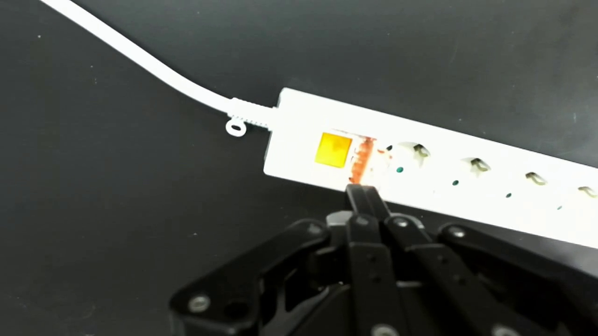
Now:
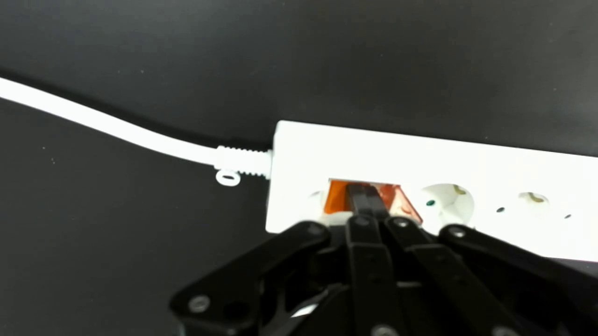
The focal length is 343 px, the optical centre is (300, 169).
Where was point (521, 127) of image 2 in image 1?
[486, 116]
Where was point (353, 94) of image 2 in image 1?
[355, 65]
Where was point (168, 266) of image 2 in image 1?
[161, 215]
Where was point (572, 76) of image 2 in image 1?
[525, 78]
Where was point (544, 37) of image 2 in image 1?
[505, 41]
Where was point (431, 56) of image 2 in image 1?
[420, 42]
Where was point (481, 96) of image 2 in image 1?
[456, 83]
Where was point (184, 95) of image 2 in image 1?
[215, 43]
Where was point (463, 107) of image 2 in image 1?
[441, 91]
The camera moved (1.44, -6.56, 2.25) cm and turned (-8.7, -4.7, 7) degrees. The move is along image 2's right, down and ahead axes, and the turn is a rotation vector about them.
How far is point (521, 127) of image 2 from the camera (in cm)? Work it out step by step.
Same point in image 1: (486, 116)
Lens distortion: small
With the camera's turn undone = (486, 116) rotated by (8.7, 4.7, -7) degrees = (521, 30)
Disparity in y = 30 - 127 = -97 px
Pixels from centre = 30 - 169 = -139 px
Depth = (focal length × move down - pixels from centre × move ahead) / disparity = (343 × (-6.56) - (-139) × 2.25) / (-97) = (-2250.08 - (-312.75)) / (-97) = -1937.33 / (-97) = 20.0 cm
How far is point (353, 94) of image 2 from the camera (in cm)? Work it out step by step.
Same point in image 1: (355, 65)
Lens distortion: small
With the camera's turn undone = (355, 65) rotated by (8.7, 4.7, -7) degrees = (371, -6)
Disparity in y = -6 - 94 = -100 px
Pixels from centre = -6 - 169 = -175 px
Depth = (focal length × move down - pixels from centre × move ahead) / disparity = (343 × (-6.56) - (-175) × 2.25) / (-100) = (-2250.08 - (-393.75)) / (-100) = -1856.33 / (-100) = 18.6 cm
